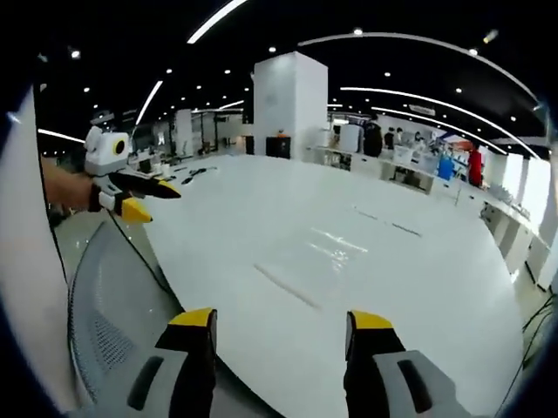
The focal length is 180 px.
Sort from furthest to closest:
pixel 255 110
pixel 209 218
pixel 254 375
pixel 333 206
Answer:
pixel 255 110, pixel 333 206, pixel 209 218, pixel 254 375

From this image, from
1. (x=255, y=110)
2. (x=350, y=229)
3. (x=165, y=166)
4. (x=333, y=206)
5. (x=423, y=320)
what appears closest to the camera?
(x=423, y=320)

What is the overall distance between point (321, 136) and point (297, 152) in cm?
50.3

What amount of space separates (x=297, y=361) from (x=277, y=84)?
3722 mm

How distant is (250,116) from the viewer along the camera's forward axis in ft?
11.194

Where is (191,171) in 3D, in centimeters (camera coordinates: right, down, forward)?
(-61.9, -35.8, 114.3)

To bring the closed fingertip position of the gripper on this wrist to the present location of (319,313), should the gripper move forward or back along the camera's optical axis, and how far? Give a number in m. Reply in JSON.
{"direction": "forward", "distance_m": 0.135}

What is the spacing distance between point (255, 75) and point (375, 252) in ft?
13.747

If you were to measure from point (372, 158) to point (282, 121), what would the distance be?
167.1 centimetres

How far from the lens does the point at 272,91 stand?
9.275 feet

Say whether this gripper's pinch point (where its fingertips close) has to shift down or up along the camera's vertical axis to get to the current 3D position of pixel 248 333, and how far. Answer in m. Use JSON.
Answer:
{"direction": "down", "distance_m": 0.105}

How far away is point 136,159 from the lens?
12.876 ft

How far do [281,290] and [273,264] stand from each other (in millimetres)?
71

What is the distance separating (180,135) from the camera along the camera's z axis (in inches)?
209.48

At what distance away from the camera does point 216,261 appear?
0.372m

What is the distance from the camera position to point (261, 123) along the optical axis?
3241 millimetres

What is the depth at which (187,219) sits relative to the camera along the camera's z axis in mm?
540

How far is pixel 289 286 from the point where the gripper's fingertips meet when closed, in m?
0.197

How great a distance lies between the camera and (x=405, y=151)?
195.6 centimetres

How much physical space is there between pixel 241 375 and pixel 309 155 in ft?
11.051

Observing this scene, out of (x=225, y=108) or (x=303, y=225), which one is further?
(x=225, y=108)

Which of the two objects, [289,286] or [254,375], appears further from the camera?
[289,286]

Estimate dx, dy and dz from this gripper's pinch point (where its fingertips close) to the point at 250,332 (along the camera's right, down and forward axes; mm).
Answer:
(-54, 104, 105)

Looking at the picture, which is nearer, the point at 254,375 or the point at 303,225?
the point at 254,375

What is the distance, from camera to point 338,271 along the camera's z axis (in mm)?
347

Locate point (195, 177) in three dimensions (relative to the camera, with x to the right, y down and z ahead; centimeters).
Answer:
(-52.2, -28.5, 102.9)

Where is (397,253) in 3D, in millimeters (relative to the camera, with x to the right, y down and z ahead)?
(289, 76, 386)
